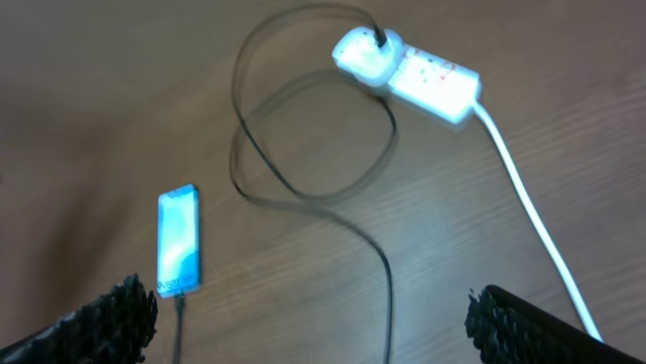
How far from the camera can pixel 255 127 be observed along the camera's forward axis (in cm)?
52.1

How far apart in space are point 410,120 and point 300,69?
207 mm

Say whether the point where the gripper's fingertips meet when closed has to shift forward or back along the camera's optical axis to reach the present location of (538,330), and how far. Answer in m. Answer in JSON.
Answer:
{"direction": "back", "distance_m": 0.025}

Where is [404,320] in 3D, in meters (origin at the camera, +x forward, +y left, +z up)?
(0.352, -0.091, -0.150)

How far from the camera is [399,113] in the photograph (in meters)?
0.435

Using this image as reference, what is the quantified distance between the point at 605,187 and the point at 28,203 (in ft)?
3.207

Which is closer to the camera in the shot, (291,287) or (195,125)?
(291,287)

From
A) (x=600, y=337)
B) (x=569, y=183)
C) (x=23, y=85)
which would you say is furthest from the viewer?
(x=23, y=85)

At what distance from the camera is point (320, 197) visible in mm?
437

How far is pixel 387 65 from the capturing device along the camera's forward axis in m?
0.407

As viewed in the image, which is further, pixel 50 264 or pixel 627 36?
pixel 50 264

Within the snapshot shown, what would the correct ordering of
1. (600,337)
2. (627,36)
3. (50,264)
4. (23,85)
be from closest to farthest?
(600,337) → (627,36) → (23,85) → (50,264)

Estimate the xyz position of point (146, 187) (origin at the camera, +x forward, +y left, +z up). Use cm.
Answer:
(57.0, 30.3, -1.2)

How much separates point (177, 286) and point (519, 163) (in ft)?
1.538

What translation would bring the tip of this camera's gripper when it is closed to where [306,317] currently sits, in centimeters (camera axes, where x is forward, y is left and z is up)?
(29.6, 1.6, -12.9)

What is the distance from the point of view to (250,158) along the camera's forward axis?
1.655 ft

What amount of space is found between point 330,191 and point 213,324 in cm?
23.5

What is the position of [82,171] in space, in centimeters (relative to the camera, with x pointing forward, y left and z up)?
(65.6, 48.1, 1.9)

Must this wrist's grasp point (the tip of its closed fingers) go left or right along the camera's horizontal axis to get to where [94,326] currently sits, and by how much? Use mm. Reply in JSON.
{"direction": "left", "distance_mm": 48}

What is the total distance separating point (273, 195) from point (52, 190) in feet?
1.737

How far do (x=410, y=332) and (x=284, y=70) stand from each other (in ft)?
1.388

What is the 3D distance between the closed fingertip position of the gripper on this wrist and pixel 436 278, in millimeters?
297

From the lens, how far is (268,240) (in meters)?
0.445

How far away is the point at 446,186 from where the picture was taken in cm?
38.2

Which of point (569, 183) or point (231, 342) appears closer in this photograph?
point (569, 183)

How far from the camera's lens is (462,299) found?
0.337 m

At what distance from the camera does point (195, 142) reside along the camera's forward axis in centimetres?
56.2
